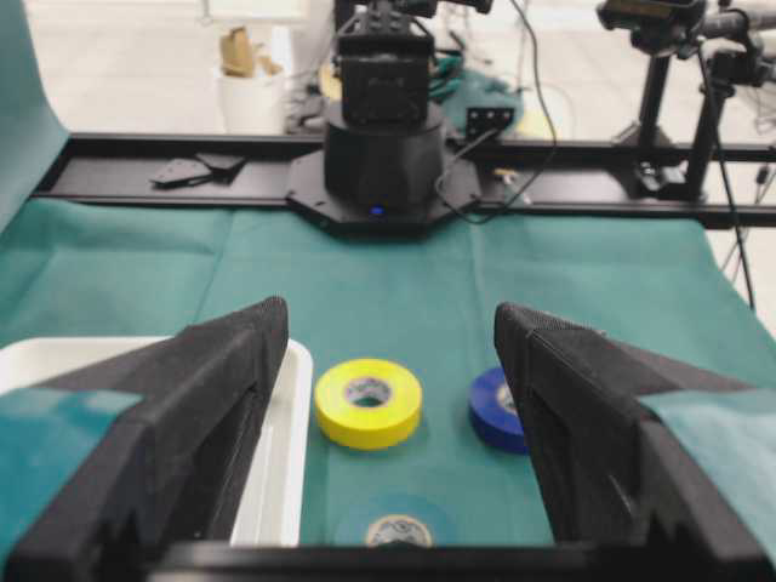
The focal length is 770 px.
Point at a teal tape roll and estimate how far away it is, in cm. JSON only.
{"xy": [397, 518], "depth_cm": 45.5}
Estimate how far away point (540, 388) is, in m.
0.135
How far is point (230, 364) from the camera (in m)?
0.125
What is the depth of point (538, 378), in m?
0.134
